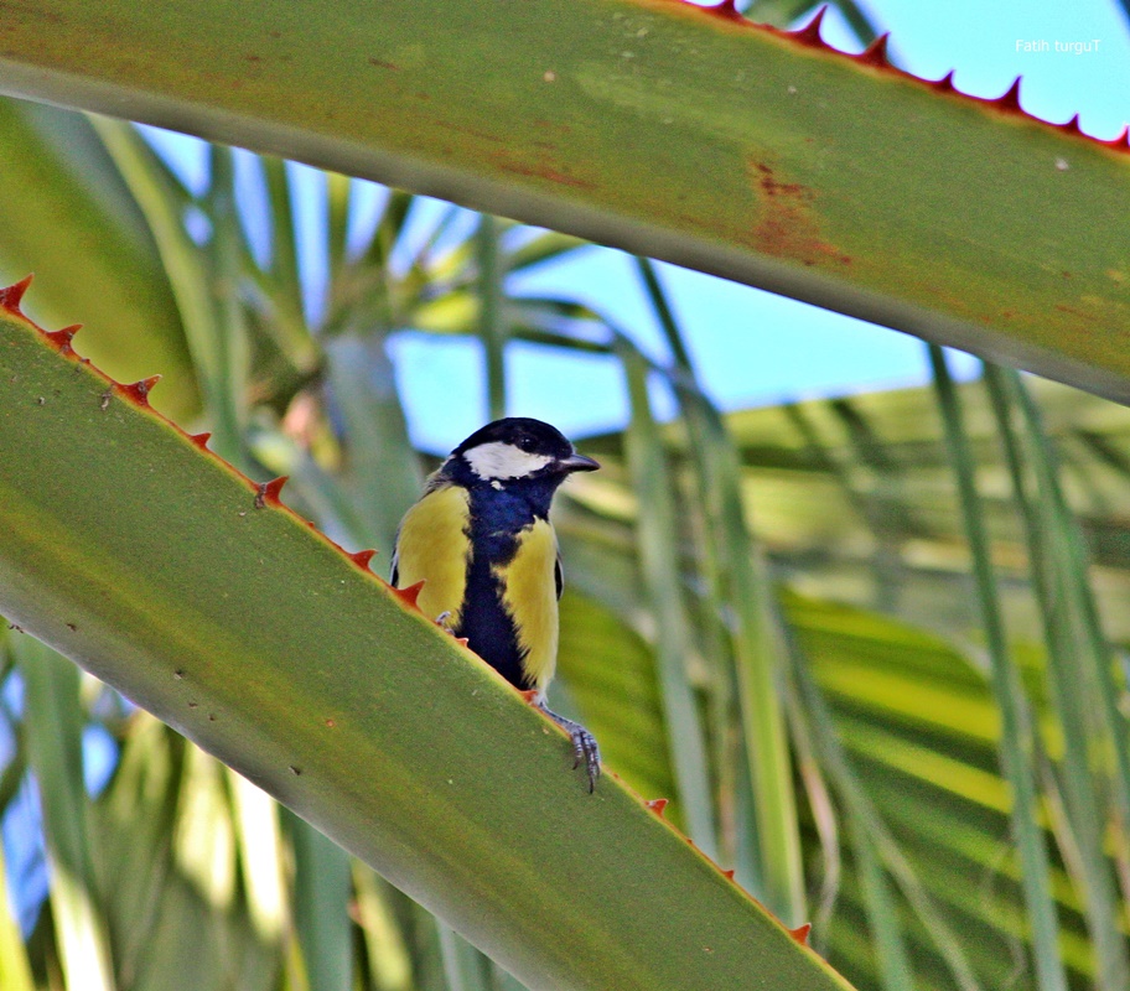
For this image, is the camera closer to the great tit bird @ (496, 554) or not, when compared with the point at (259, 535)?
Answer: No
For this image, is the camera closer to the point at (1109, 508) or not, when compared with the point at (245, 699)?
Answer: No
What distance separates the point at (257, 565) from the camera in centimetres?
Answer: 28.7cm
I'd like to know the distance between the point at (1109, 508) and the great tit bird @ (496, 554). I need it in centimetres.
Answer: 13.8cm
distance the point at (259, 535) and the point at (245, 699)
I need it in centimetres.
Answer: 2.2cm
